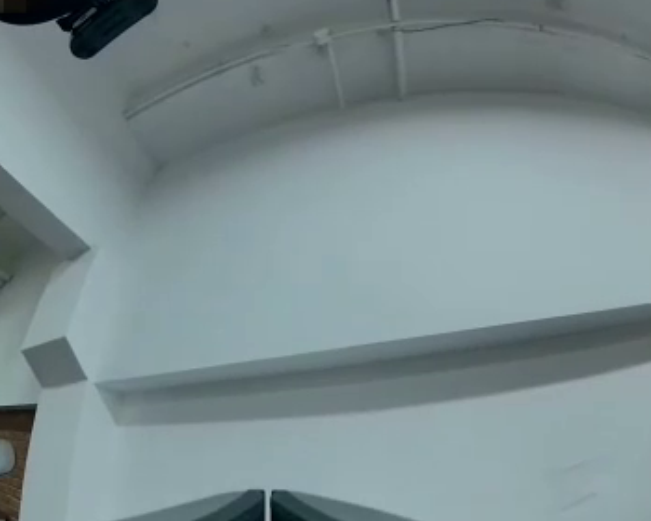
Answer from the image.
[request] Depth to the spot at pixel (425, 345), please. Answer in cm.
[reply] Around 81.4 cm.
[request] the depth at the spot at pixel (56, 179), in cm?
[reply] I'd say 103.3 cm.
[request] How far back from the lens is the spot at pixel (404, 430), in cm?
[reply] Its depth is about 73.1 cm.
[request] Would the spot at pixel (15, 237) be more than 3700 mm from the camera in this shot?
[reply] no
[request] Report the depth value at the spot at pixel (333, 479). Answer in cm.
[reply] It's 65.5 cm away.
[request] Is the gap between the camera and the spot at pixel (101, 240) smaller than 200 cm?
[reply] yes
